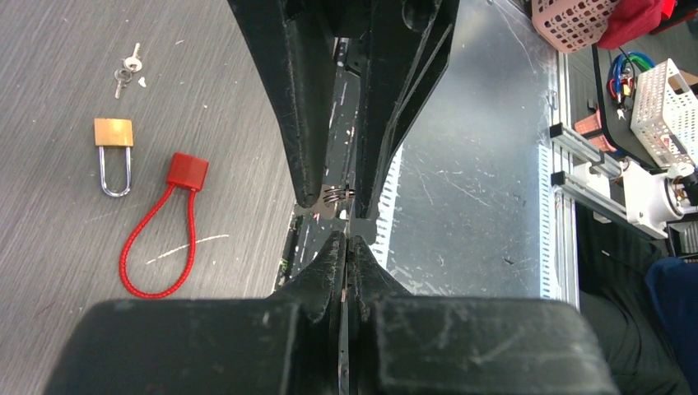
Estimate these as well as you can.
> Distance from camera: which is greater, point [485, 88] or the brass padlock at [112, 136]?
point [485, 88]
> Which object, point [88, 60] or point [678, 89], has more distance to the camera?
point [678, 89]
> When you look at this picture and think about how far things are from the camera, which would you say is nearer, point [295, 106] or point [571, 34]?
point [295, 106]
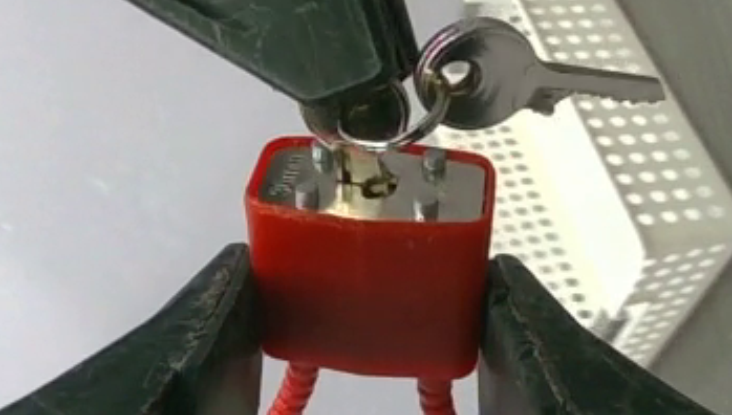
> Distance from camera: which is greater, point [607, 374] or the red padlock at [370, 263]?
the red padlock at [370, 263]
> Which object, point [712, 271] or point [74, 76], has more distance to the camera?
point [74, 76]
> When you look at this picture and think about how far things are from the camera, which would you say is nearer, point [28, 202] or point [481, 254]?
point [481, 254]
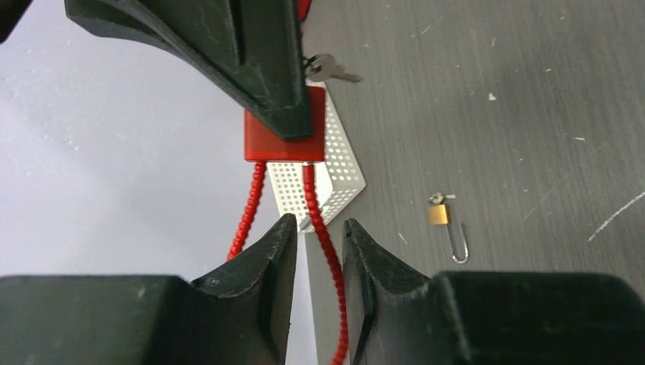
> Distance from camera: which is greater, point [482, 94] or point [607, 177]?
point [482, 94]
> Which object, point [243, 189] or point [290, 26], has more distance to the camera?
point [243, 189]
